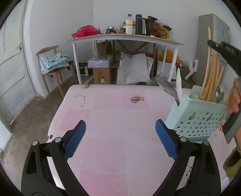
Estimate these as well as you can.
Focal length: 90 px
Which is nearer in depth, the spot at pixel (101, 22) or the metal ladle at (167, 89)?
metal ladle at (167, 89)
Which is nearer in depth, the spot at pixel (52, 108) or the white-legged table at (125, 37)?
white-legged table at (125, 37)
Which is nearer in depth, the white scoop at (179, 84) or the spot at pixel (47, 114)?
white scoop at (179, 84)
